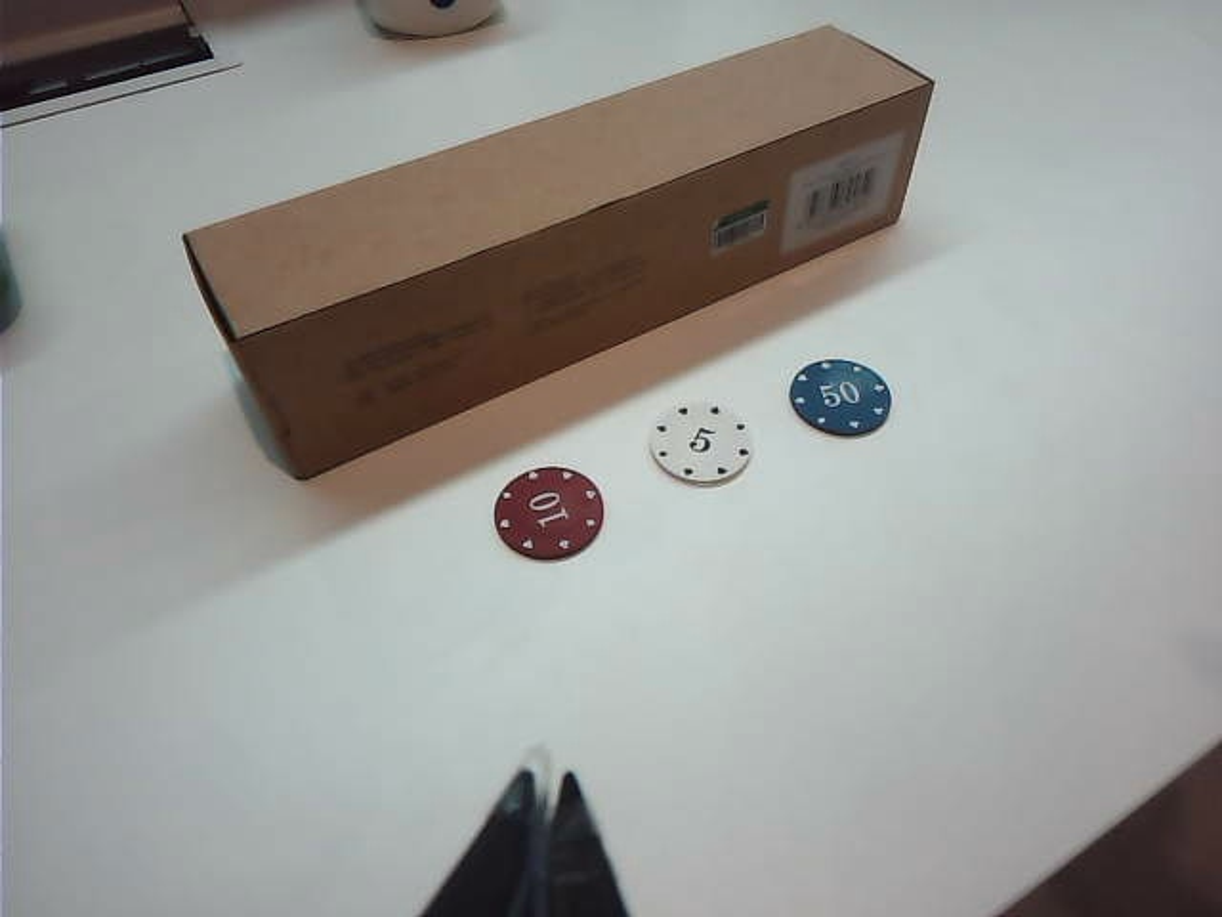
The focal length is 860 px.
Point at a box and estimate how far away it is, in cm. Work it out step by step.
Location: (575, 232)
Edges: (543, 118), (616, 343)
Apparent size = sqrt((616 - 543)^2 + (343 - 118)^2) = 237 px
True size: about 9.0 cm
Distance from the camera = focal length * true size / apparent size = 860 * 9.0 / 237 = 32.7 cm
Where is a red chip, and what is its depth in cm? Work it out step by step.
Location: (547, 512)
Edges: (495, 513), (604, 513)
Apparent size = 604 - 495 = 109 px
True size: about 3.8 cm
Distance from the camera = focal length * true size / apparent size = 860 * 3.8 / 109 = 30.0 cm
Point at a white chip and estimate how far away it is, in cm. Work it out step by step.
Location: (699, 444)
Edges: (650, 443), (751, 443)
Apparent size = 751 - 650 = 101 px
True size: about 3.7 cm
Distance from the camera = focal length * true size / apparent size = 860 * 3.7 / 101 = 31.5 cm
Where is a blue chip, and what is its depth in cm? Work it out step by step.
Location: (841, 400)
Edges: (789, 398), (892, 398)
Apparent size = 892 - 789 = 103 px
True size: about 3.9 cm
Distance from the camera = focal length * true size / apparent size = 860 * 3.9 / 103 = 32.6 cm
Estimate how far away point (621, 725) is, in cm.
25.4
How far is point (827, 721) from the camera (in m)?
0.255
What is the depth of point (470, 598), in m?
0.281
